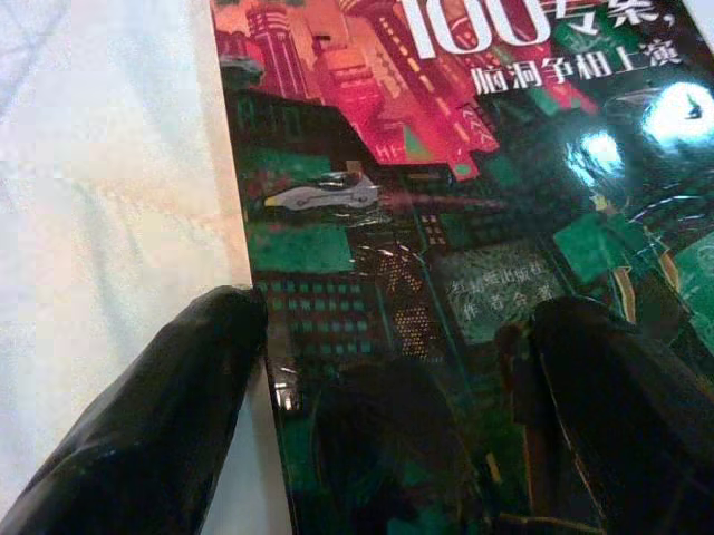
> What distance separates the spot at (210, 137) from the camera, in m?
0.119
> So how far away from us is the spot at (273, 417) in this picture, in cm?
9.4
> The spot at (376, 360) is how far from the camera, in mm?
99
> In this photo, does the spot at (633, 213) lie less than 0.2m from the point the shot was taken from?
Yep
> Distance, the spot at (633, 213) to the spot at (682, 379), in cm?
6.9
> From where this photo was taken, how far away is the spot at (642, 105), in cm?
13.1
